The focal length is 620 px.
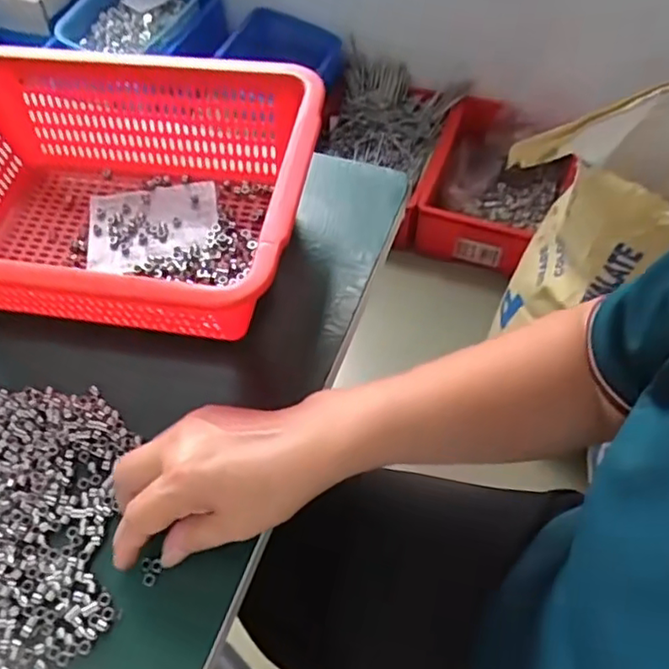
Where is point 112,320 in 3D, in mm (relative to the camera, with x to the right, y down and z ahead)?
(-169, -10, 465)

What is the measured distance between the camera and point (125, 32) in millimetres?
1685

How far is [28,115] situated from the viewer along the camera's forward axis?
1.801 feet

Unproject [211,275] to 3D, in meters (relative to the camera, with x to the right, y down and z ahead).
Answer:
(-0.097, -0.045, 0.489)

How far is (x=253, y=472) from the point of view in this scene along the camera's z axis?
0.331 m

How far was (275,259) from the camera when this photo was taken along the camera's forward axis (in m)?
0.386

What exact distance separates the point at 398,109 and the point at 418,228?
36.4 centimetres

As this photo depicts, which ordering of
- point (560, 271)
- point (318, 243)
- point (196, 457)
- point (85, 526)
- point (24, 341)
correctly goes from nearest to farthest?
point (196, 457), point (85, 526), point (24, 341), point (318, 243), point (560, 271)

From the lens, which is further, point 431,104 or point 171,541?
point 431,104

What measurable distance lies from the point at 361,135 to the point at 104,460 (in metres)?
1.383

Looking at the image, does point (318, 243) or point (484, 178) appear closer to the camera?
point (318, 243)

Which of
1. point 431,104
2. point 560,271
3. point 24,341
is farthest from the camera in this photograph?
point 431,104

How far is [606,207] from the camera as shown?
840 mm

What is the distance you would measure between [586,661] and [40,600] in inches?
11.77

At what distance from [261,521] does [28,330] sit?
25.3 cm

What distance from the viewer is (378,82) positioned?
189.5 centimetres

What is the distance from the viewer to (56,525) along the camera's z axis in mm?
380

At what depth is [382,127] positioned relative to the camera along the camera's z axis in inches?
65.62

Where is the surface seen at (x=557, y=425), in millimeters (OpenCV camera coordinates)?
(141, 58, 401)

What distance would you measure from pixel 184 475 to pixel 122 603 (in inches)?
4.06

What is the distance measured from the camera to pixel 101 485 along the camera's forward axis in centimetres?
39.5

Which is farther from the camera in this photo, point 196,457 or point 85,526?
point 85,526

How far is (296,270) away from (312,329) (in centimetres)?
6.0
